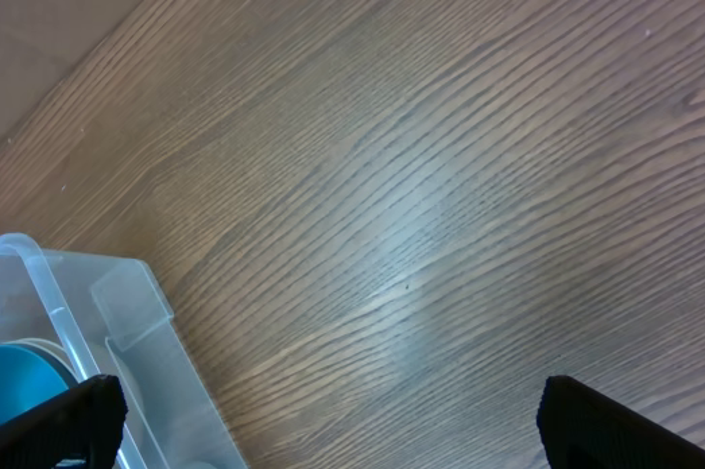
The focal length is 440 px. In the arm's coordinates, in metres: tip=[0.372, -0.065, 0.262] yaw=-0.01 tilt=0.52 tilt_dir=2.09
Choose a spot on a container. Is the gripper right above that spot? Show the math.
Container: pixel (120, 325)
Spot straight below the gripper: (420, 288)
Error right in the image: about -0.289 m
Error up in the image: about -0.044 m
Image right, in the arm's axes = (cos(yaw), sin(yaw)) = (cos(-0.01), sin(-0.01)) = (1.000, -0.010)
Image up, in the arm's axes = (-sin(yaw), cos(yaw)) = (0.010, 1.000)
Move = error right * image right + error up * image up = -0.289 * (1.000, -0.010) + (-0.044) * (0.010, 1.000) = (-0.289, -0.041) m
Target = tip + move = (0.372, -0.065) + (-0.289, -0.041) = (0.083, -0.106) m
Length of the move = sqrt((-0.289)^2 + (-0.041)^2) = 0.292 m
Lined up (within 0.02 m)? 0.292 >= 0.02, so no
